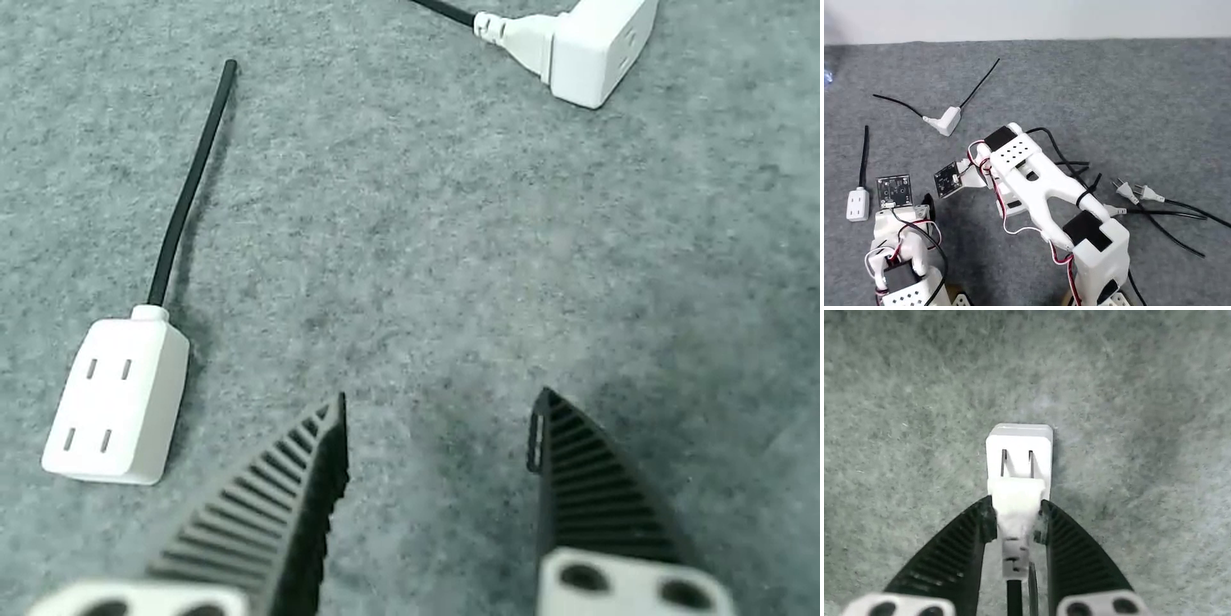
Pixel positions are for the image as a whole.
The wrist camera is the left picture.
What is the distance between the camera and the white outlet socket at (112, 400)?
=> Depth: 15.9 centimeters.
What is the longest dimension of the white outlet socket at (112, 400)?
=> I'd say 5.0 centimeters.
